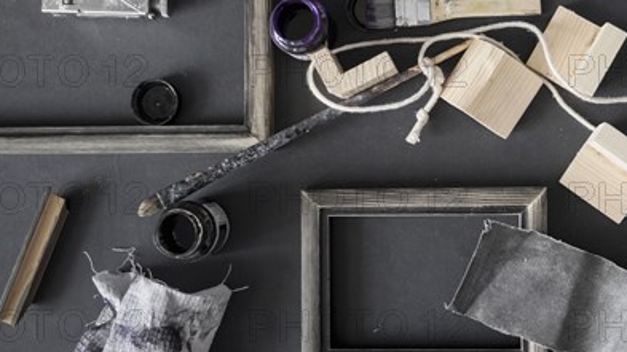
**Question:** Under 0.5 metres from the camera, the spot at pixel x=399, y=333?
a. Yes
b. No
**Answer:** b.

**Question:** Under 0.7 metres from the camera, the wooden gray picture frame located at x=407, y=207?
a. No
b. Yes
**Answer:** a.

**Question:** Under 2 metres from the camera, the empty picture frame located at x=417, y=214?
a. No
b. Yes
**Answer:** b.

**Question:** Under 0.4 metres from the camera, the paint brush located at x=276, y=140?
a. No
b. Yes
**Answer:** a.

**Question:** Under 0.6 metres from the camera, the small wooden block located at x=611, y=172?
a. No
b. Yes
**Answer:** a.

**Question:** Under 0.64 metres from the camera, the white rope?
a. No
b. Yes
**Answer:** a.

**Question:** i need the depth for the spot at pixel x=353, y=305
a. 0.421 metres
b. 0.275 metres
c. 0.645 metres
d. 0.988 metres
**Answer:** d.

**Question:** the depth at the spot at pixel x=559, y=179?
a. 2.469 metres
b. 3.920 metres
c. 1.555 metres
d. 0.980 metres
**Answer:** d.

